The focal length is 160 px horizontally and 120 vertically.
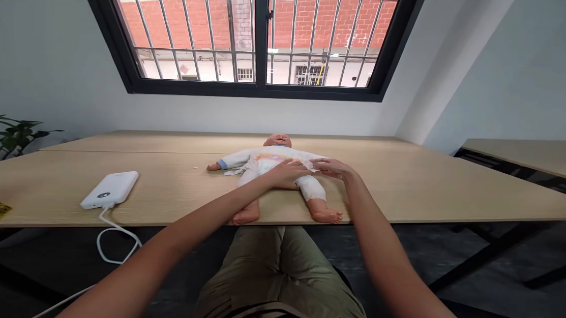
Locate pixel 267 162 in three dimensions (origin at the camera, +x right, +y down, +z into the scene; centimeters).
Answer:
(-4.6, 1.1, 46.1)

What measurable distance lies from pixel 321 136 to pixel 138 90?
1.26 metres

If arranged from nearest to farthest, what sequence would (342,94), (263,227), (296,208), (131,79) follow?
(296,208) < (263,227) < (131,79) < (342,94)

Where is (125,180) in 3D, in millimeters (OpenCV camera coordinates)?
(-420, 74, 416)

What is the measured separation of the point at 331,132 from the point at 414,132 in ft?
1.71

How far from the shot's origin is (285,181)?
0.39 m

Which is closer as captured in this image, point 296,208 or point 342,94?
point 296,208

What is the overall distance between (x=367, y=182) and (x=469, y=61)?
92.7 centimetres

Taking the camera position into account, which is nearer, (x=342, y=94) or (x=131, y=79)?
(x=131, y=79)

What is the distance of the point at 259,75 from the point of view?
0.82 m

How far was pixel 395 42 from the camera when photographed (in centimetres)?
78.5

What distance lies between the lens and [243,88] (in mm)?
872

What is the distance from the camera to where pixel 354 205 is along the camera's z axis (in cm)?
36.4

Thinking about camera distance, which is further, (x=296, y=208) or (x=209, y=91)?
(x=209, y=91)

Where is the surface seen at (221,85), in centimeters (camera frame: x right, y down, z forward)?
(-33.6, -53.6, 83.5)

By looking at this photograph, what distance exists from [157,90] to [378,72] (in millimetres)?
1239

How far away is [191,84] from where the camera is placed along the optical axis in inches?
32.52

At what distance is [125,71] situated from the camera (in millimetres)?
742

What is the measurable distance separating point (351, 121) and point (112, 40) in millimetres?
1464

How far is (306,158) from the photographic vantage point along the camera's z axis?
534 millimetres

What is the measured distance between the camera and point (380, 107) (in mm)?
1099

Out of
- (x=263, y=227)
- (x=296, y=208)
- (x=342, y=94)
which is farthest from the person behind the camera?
(x=342, y=94)

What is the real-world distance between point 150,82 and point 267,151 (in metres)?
0.87
